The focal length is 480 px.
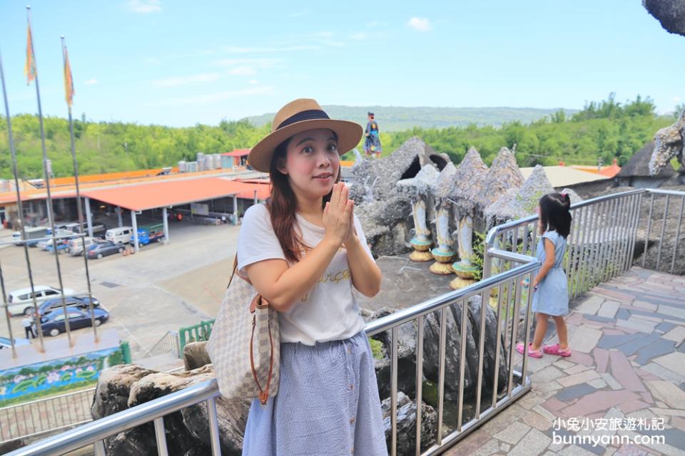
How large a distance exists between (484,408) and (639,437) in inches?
30.9

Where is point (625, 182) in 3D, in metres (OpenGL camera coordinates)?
(9.20, 1.50, -15.45)

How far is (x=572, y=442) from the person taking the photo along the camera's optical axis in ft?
8.14

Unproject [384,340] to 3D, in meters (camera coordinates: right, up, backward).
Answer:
(0.31, -0.84, -3.51)

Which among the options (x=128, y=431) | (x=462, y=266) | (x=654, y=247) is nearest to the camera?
(x=128, y=431)

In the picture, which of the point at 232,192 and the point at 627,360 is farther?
the point at 232,192

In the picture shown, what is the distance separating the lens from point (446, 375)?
9.10 feet

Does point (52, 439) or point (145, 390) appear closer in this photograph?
point (52, 439)

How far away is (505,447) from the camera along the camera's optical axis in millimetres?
2432

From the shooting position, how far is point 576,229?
422 centimetres

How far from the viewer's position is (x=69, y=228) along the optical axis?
26.1 metres

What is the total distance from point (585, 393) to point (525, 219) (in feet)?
4.03

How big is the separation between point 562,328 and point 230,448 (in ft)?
7.77

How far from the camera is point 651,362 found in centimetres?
330

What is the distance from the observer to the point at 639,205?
504cm

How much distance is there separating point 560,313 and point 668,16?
20.8 ft

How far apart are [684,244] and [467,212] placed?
11.4ft

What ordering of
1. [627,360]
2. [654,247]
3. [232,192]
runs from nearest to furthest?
1. [627,360]
2. [654,247]
3. [232,192]

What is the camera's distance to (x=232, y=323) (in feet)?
3.99

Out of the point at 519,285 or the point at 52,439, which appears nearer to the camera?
the point at 52,439

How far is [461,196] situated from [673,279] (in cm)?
400

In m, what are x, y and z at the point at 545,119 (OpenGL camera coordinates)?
(26.44, 14.17, -61.91)

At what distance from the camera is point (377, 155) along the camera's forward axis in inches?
804
